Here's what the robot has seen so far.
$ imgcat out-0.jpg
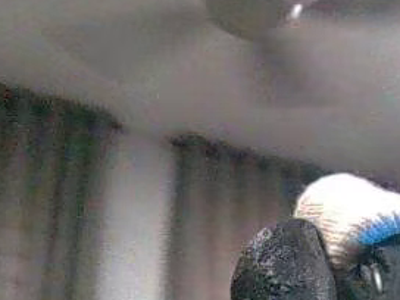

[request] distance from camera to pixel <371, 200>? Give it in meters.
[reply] 0.088 m
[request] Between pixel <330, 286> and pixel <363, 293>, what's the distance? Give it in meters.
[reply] 0.005 m
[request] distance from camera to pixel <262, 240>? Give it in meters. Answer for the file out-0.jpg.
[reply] 0.082 m
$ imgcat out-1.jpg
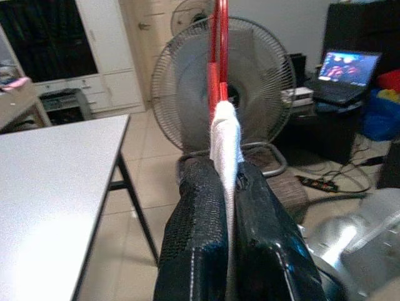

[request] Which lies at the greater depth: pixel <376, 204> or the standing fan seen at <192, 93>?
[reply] the standing fan seen at <192, 93>
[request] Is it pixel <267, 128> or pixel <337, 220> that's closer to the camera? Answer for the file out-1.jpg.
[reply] pixel <337, 220>
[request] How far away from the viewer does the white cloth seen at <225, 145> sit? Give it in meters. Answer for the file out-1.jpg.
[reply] 0.079 m
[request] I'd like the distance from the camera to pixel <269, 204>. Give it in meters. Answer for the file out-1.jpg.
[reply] 0.066 m
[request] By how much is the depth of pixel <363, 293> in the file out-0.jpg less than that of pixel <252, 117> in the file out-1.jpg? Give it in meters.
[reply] 0.800 m
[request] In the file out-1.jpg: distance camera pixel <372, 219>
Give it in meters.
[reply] 0.230 m
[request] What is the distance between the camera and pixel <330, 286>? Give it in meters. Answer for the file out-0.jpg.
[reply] 0.070 m
